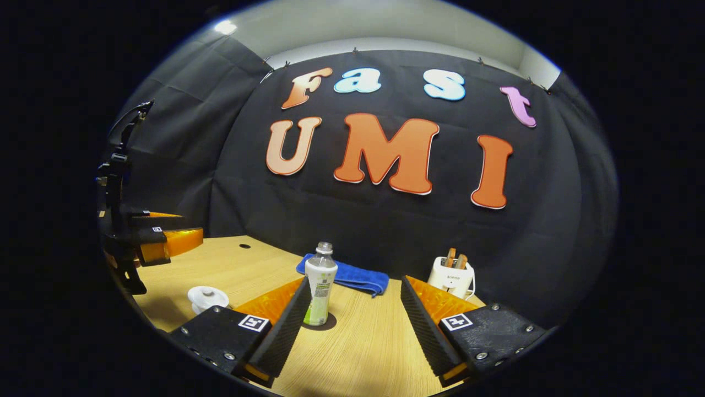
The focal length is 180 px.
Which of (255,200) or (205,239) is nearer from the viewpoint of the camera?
(205,239)

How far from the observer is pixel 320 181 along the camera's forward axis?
0.676 m

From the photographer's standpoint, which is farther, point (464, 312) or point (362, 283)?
point (362, 283)

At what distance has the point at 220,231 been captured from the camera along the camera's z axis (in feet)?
2.776

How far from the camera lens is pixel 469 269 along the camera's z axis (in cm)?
36.7

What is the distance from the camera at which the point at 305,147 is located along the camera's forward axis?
706 mm

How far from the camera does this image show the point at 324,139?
67.6 centimetres

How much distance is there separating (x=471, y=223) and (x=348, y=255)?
1.533 feet

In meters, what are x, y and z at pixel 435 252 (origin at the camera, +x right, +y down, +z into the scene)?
(0.286, 0.193, 0.543)

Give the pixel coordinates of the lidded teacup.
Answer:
(207,296)

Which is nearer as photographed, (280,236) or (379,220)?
(379,220)

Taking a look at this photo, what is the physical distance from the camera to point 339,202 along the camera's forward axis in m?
0.651

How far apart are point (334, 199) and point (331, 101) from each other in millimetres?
519

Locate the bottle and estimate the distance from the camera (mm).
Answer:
(320, 284), 278 mm

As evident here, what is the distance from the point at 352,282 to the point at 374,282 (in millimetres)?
73

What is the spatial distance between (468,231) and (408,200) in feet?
0.816

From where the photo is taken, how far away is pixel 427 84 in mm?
546

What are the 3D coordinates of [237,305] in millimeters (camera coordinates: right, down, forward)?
(-272, 271, 276)

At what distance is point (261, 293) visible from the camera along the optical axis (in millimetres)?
365
